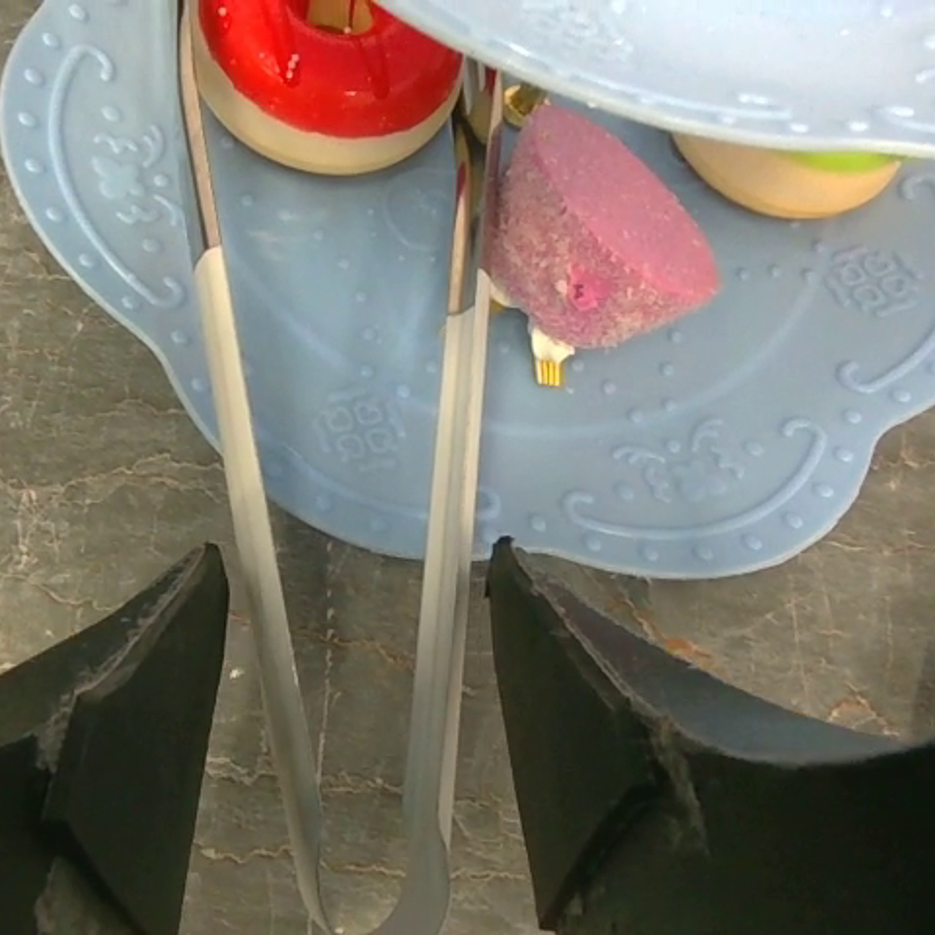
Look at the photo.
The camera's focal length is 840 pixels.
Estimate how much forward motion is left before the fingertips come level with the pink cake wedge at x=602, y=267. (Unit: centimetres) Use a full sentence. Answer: The along-axis distance from the fingertips to the pink cake wedge at x=602, y=267 works out to 6.3 cm.
